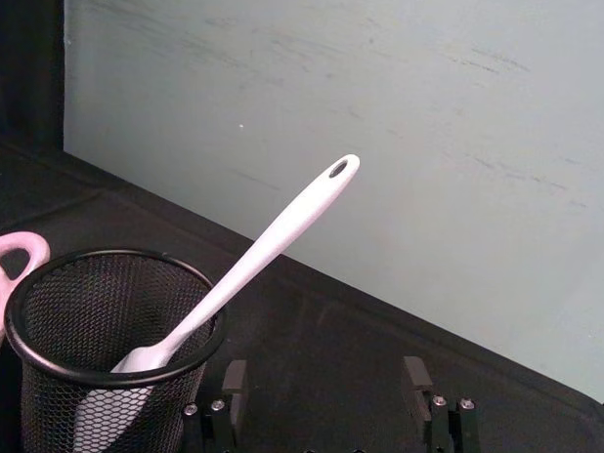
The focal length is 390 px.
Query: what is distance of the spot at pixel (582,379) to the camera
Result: 71.6 centimetres
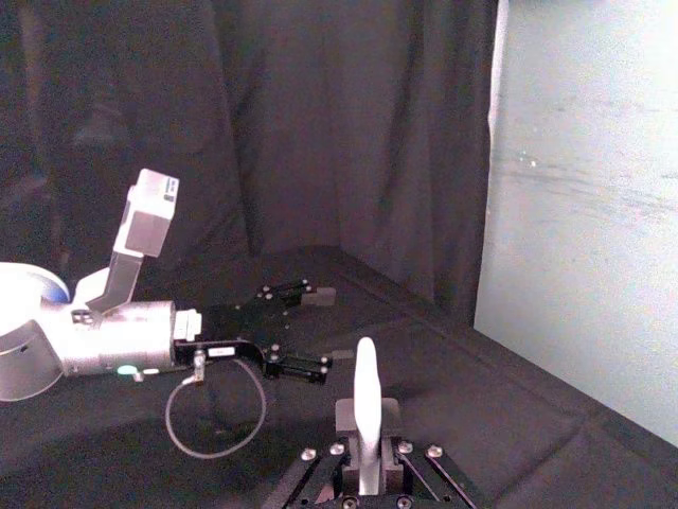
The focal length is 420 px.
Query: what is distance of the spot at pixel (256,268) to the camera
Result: 73.9 centimetres
